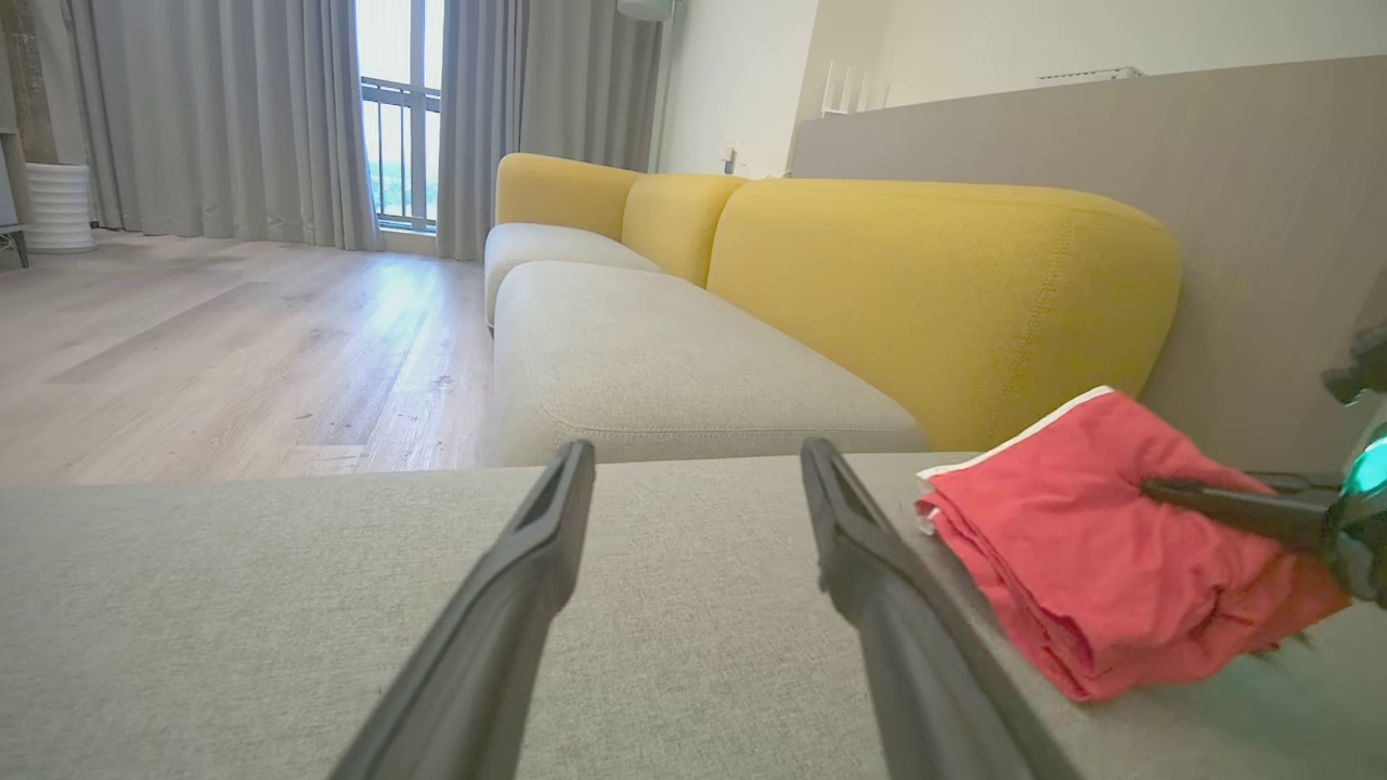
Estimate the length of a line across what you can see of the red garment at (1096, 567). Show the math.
Physical span ≈ 14.9 cm
Edge pixels: (1008, 634), (1227, 468)
Span in pixels = √((1227 − 1008)² + (634 − 468)²) = 275 px
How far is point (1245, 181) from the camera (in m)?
0.684
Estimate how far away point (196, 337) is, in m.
1.475
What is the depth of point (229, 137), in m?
2.690
